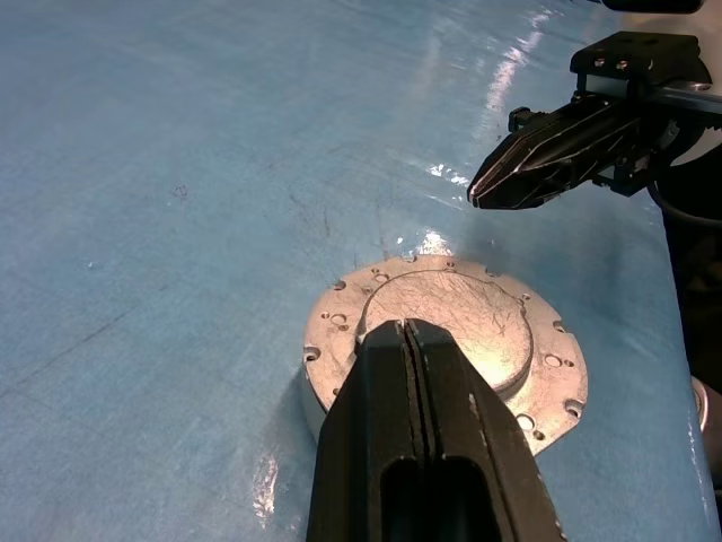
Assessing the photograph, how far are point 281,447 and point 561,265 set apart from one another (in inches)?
7.47

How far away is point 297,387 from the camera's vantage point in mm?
179

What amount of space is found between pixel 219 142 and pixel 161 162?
40 millimetres

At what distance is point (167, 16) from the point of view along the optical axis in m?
0.388

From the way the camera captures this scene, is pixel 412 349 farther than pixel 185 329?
No

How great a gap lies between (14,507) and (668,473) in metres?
0.244

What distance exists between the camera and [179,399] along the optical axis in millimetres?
166

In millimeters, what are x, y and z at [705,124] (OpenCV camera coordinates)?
(137, -60, 174)

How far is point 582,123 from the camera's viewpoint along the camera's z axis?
0.597 feet

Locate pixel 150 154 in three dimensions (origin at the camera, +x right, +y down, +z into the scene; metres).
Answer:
(-0.125, -0.072, 0.261)

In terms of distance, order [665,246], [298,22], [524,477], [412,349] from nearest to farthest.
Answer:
[524,477], [412,349], [665,246], [298,22]

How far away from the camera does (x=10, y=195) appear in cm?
21.8

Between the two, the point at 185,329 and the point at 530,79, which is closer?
the point at 185,329

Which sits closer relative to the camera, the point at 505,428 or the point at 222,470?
the point at 505,428

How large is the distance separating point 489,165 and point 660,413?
0.473ft

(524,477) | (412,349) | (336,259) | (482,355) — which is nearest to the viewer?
(524,477)

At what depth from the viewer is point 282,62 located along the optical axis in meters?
0.371

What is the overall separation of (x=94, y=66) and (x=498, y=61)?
376 mm

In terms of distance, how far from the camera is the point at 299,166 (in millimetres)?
279

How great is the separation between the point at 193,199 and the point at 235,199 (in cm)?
2.2

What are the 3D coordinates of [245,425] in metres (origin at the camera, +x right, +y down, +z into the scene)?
(-0.043, 0.056, 0.164)

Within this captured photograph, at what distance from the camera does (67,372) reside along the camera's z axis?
0.165 metres

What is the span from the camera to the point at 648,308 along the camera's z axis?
0.827 ft
